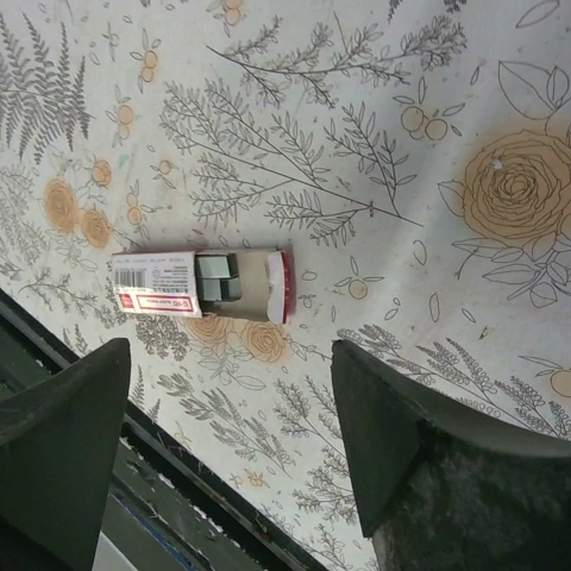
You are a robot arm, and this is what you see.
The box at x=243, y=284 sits 11.1 cm from the gripper's fingertips.
